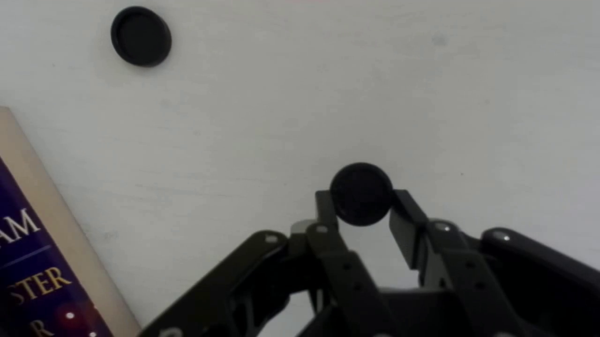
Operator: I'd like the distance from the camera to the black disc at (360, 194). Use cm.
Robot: I'd estimate 17.0 cm.
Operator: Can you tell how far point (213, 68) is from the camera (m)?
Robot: Approximately 0.199 m.
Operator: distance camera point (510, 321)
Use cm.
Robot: That's 7.4 cm.
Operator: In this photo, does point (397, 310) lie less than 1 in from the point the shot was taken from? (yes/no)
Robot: no
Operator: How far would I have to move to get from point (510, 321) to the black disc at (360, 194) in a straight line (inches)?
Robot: Approximately 3.9 in.
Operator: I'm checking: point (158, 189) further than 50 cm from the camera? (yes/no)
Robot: no
